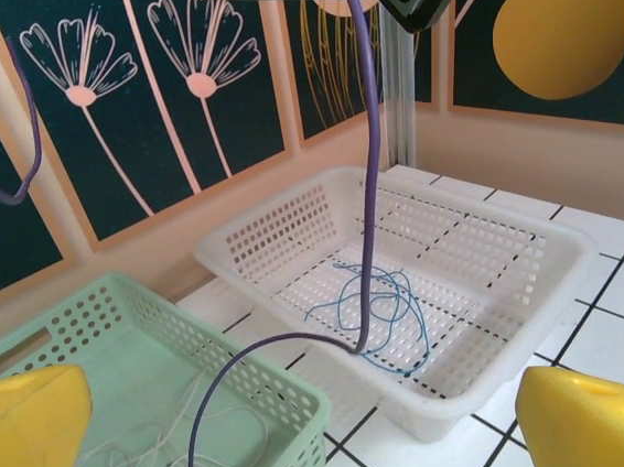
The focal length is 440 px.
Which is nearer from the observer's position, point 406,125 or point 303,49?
point 303,49

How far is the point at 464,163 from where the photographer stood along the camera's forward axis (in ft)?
2.634

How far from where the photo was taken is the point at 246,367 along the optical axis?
1.271ft

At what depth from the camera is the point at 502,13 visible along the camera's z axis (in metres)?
0.643

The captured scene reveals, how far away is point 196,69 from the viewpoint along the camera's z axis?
541 mm

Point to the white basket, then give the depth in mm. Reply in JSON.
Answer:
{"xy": [277, 231], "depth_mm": 566}

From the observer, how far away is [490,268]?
505 millimetres

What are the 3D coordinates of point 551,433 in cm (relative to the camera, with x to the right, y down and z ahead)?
(4.6, 3.8, 8.5)

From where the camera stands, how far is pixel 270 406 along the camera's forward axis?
1.291 ft

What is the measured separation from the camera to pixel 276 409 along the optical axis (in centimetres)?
38.9

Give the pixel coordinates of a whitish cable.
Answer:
(144,457)

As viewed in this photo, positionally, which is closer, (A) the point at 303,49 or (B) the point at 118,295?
(B) the point at 118,295

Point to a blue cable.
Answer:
(387, 297)

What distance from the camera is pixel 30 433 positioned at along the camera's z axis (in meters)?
0.075

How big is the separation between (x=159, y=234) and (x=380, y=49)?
501 mm

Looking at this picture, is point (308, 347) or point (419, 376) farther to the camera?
point (308, 347)

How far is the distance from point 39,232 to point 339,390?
1.198ft

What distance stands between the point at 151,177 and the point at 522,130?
569 millimetres

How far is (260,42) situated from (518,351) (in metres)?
0.495

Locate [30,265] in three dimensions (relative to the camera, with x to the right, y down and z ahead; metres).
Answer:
(-0.314, 0.036, 0.472)
